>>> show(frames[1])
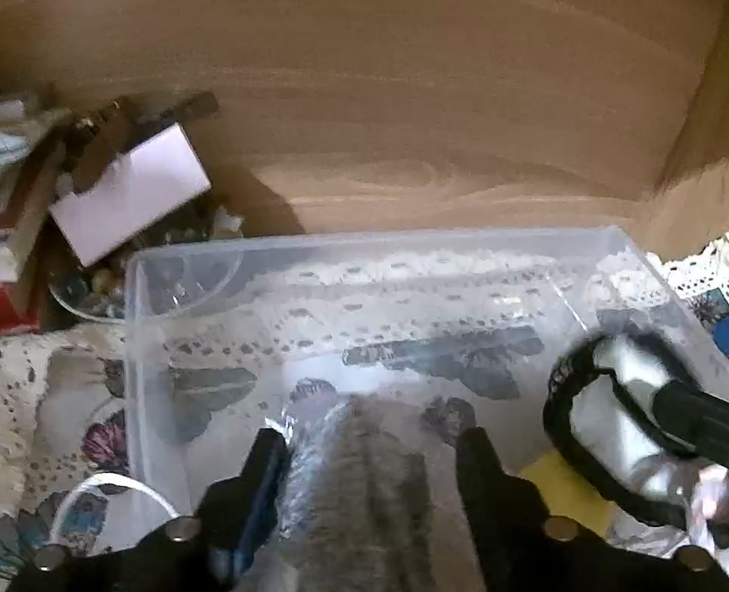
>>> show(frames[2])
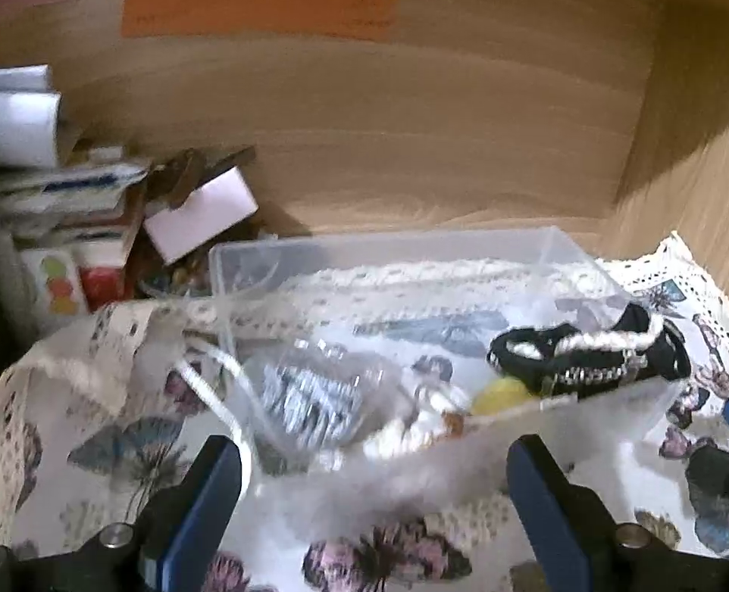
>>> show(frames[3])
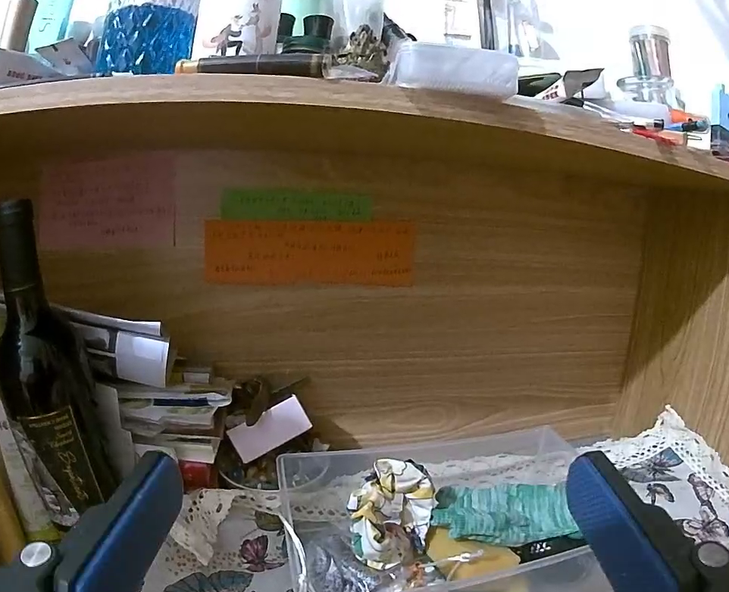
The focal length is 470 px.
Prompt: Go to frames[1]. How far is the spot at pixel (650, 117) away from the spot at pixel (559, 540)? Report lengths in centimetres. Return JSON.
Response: {"result_cm": 41.6}

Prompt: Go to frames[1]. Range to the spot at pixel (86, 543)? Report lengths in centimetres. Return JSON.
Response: {"result_cm": 14.0}

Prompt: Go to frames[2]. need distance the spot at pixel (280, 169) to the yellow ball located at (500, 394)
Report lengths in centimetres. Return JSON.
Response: {"result_cm": 24.6}

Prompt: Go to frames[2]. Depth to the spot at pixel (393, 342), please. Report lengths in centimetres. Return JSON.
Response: {"result_cm": 32.6}

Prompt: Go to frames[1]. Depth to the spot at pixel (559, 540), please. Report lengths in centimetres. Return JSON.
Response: {"result_cm": 7.2}

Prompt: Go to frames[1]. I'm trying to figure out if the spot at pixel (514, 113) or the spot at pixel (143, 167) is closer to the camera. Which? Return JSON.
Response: {"result": "spot at pixel (143, 167)"}

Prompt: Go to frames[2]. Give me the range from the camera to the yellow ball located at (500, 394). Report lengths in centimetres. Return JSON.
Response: {"result_cm": 24.3}

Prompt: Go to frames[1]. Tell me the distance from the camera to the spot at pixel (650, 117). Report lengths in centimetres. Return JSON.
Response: {"result_cm": 34.9}

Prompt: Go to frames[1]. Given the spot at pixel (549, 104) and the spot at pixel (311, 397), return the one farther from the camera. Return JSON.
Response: {"result": "spot at pixel (549, 104)"}

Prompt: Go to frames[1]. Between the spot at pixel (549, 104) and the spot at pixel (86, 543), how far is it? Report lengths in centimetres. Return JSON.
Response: {"result_cm": 39.1}

